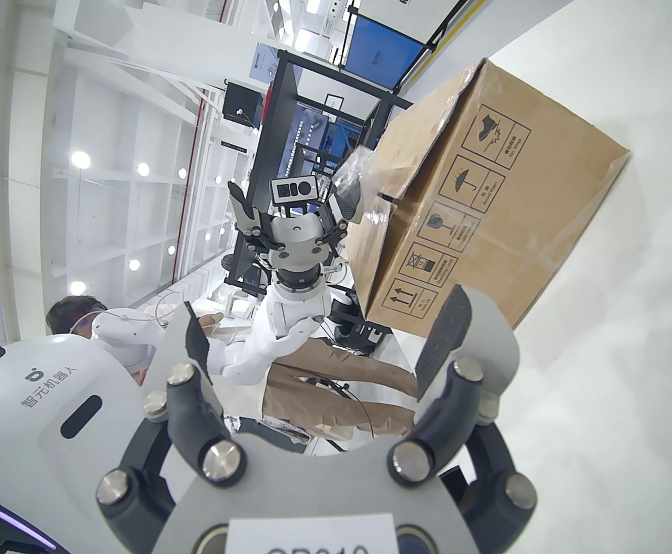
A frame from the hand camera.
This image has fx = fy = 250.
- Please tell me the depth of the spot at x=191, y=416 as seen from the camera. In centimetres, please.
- 7 centimetres
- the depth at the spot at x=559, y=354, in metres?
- 0.22 metres
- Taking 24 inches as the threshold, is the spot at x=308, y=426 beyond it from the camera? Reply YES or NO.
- YES
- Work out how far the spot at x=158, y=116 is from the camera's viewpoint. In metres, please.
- 4.25 metres
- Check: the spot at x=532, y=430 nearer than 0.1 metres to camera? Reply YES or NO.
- NO
